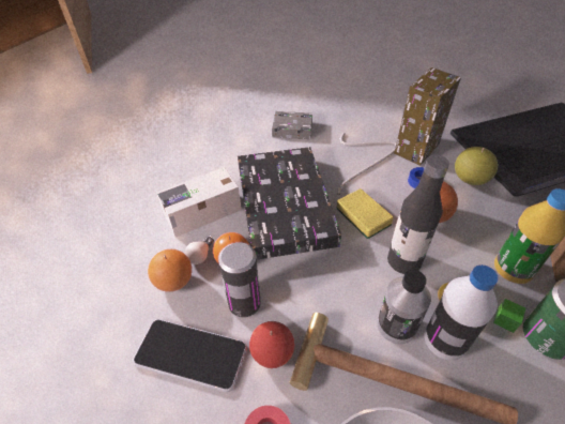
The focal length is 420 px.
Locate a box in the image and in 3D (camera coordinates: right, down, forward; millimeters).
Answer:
(199,201), at (-150, -19, 753)

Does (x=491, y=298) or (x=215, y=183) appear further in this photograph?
(x=215, y=183)

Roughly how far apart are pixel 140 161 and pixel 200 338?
46.3 centimetres

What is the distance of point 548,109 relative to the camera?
1019 millimetres

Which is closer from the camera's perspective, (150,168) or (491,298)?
(491,298)

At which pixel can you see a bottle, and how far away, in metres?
(418, 218), 0.618 metres

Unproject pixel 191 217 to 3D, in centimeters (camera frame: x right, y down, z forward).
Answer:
(-16.9, 1.0, 76.8)

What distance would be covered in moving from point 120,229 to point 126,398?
32.0 cm

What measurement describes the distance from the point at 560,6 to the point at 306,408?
1.624 meters

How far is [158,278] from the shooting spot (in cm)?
66.2

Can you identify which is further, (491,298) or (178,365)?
(178,365)

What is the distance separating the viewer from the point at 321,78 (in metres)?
1.152

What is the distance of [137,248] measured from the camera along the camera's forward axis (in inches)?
30.17

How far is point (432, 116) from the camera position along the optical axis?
81.2 cm

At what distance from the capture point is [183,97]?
1.097m

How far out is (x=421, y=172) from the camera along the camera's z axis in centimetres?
87.5

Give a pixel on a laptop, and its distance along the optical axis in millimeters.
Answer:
(543, 147), 924 millimeters

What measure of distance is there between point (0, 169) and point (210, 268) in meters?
0.560

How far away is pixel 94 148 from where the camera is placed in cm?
96.2

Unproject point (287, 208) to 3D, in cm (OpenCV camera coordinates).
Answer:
(0.8, -0.7, 77.9)
